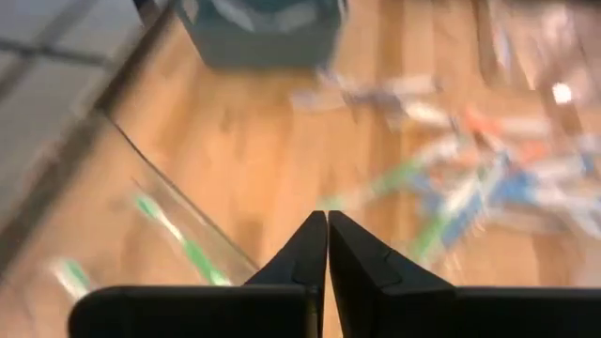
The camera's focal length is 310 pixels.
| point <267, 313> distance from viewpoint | 0.03 metres. |
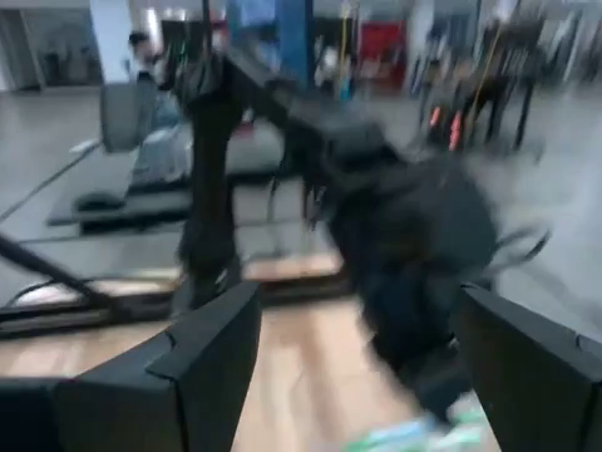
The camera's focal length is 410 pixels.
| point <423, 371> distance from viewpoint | 0.27 metres. |
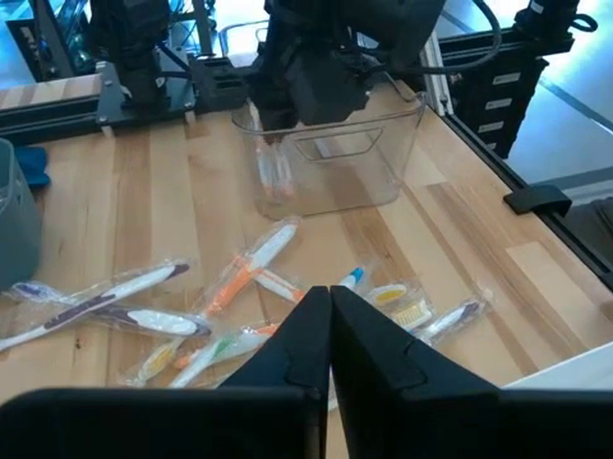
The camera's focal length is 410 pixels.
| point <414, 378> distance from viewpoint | 0.06 metres. |
